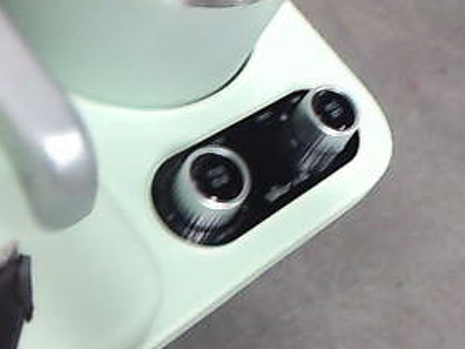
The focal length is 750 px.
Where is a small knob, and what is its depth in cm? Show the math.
Pixel: (324, 115)
Edges: (297, 152), (347, 96)
Apparent size = √((347 − 297)² + (152 − 96)²) = 75 px
Real size ≈ 4.2 cm
Depth = focal length × real size ÷ apparent size = 750 × 4.2 ÷ 75 = 42.0 cm
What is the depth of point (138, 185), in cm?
34.8
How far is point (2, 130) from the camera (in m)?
0.281
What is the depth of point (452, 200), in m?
0.506
